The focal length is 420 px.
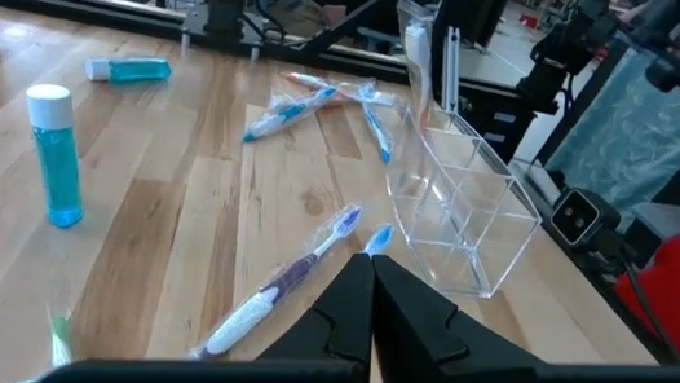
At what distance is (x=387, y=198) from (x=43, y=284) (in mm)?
296

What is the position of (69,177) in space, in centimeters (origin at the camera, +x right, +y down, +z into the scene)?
(-18.6, -0.9, 28.2)

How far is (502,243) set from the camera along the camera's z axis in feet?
1.334

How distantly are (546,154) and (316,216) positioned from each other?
293.8 cm

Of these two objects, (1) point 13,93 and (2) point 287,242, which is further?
(1) point 13,93

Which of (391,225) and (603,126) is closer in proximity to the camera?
(391,225)

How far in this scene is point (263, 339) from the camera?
0.257 m

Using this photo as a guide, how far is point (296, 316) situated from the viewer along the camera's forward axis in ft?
0.912

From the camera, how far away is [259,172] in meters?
0.412

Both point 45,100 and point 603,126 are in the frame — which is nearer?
point 45,100

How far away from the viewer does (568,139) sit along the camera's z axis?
278.2 cm

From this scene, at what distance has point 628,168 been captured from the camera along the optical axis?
234.4 centimetres

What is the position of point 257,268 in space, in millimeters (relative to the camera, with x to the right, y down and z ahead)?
(-61, 57, 306)

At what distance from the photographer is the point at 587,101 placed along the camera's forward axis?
2.652 meters

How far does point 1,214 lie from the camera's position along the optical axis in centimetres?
28.9

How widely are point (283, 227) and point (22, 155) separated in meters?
0.228

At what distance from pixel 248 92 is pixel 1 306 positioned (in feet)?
1.308
